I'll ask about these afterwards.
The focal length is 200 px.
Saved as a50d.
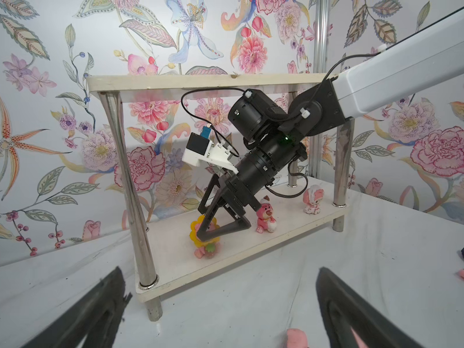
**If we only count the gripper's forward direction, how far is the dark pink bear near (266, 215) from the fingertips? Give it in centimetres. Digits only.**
25.4

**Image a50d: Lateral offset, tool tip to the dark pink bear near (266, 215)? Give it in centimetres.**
right: 9.6

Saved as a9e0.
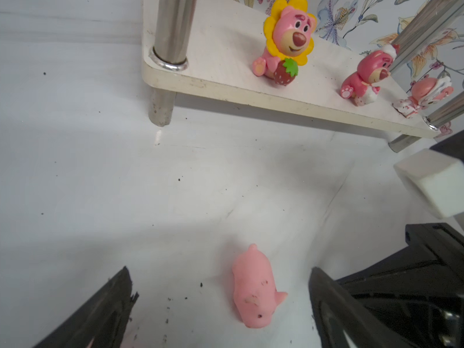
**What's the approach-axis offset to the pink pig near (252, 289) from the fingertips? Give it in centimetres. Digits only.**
2.1

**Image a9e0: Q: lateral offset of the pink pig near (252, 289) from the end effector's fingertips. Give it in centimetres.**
right: 2.2

